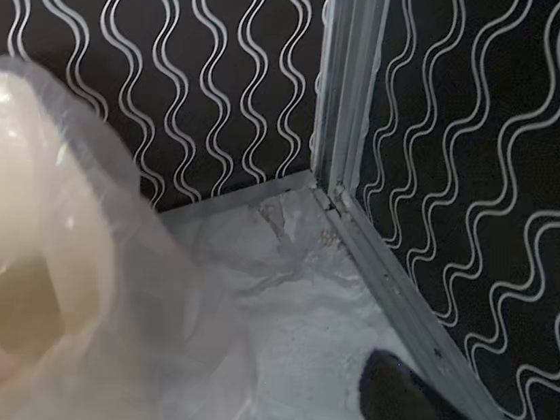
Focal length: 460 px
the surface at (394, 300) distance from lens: 0.52 metres
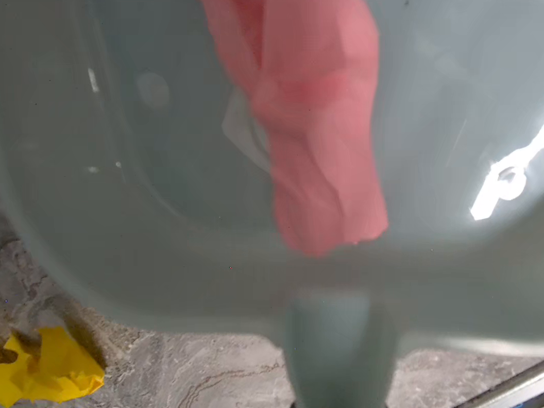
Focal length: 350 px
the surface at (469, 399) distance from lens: 0.14 metres
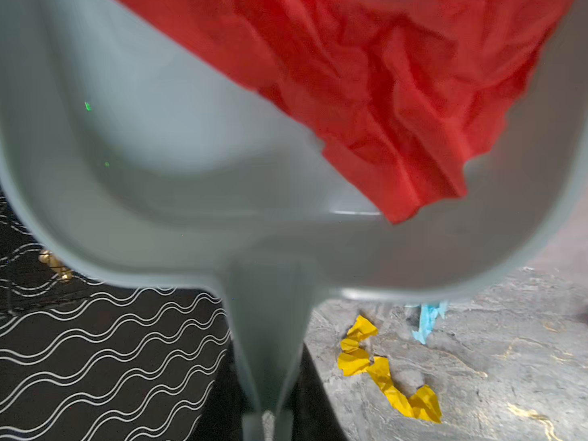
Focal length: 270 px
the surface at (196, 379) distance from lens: 0.53 metres
